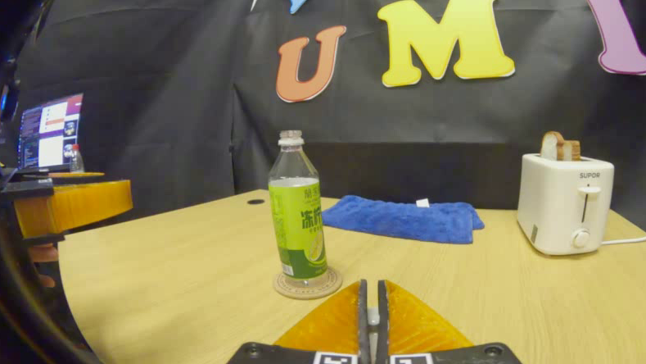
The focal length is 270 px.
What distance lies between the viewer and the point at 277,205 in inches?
11.53

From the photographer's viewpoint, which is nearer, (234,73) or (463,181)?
(463,181)

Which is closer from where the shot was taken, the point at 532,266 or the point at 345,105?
the point at 532,266

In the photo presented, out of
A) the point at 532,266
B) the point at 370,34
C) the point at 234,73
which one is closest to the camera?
the point at 532,266

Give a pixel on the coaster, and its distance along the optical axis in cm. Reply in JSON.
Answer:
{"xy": [309, 293], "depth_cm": 30.0}

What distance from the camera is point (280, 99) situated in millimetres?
1091

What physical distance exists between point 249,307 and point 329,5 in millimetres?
1137

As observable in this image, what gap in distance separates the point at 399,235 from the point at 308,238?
24.7cm

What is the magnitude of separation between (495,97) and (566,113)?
0.18 m

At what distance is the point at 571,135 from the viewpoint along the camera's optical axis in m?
0.41

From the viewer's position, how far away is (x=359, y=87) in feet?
2.67

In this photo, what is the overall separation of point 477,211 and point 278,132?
2.750 ft

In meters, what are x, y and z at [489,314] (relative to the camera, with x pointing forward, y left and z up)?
(0.208, -0.166, -0.158)

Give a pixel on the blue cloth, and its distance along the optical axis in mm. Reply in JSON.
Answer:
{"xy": [403, 218], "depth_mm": 541}

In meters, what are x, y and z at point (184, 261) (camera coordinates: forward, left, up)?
(0.415, 0.253, -0.153)

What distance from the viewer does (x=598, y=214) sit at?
0.783 ft

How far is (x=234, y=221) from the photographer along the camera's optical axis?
0.66 meters

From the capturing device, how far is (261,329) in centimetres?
23.2

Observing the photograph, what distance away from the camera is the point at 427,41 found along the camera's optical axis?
0.62 meters
